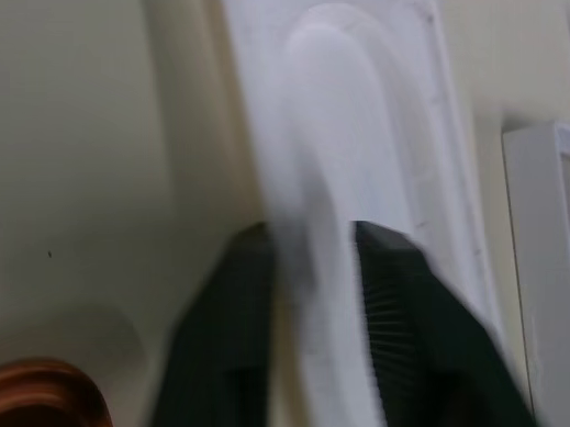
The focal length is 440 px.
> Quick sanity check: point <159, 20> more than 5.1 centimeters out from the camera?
Yes.
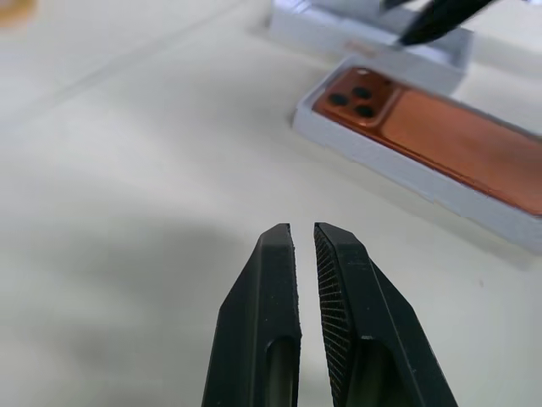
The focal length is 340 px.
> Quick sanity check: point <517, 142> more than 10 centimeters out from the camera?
Yes.
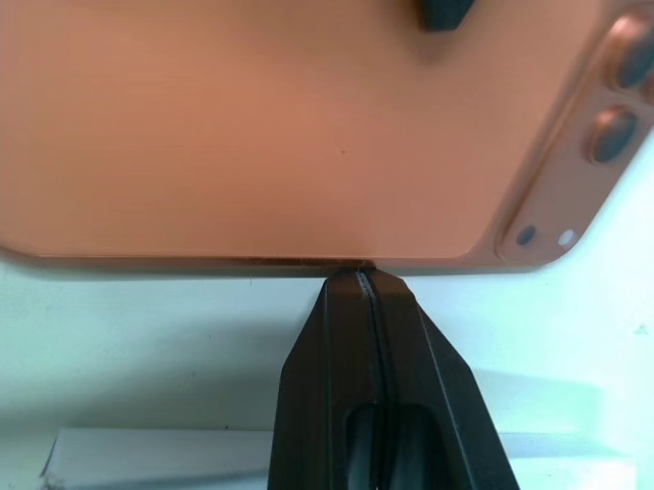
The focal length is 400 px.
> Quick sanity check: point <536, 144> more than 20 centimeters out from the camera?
No.
